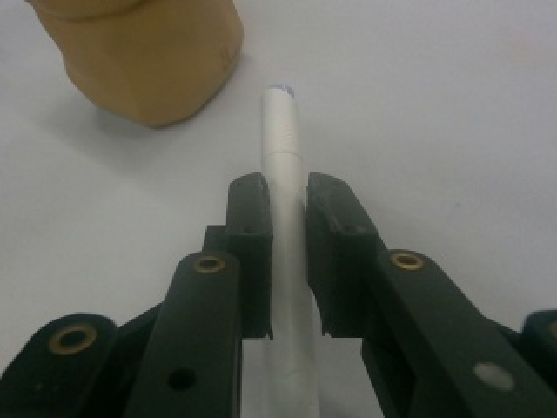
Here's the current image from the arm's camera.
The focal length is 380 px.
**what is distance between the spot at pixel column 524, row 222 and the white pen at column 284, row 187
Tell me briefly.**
Around 3.7 inches.

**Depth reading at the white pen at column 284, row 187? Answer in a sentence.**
The depth is 3.6 inches.

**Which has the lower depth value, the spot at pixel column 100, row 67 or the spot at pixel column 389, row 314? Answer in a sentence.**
That's the spot at pixel column 389, row 314.

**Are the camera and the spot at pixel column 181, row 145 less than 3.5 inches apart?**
No

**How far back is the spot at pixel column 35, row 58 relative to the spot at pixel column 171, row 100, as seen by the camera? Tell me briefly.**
2.4 inches, approximately.

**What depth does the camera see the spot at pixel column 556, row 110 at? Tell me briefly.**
Roughly 6.3 inches from the viewpoint.

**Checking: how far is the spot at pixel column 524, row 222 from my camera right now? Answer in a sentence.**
The spot at pixel column 524, row 222 sits about 5.3 inches away.

